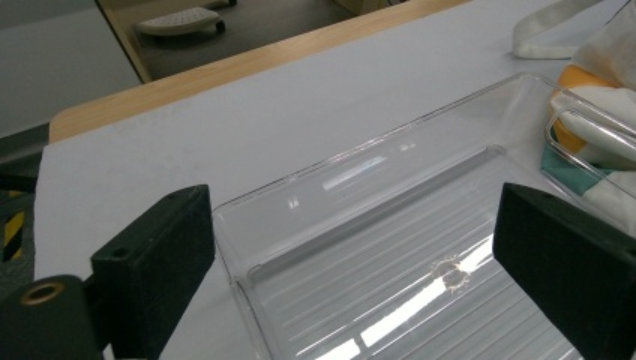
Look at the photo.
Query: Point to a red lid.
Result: I can't answer that: there isn't a red lid in the photo.
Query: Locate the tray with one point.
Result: (389, 248)
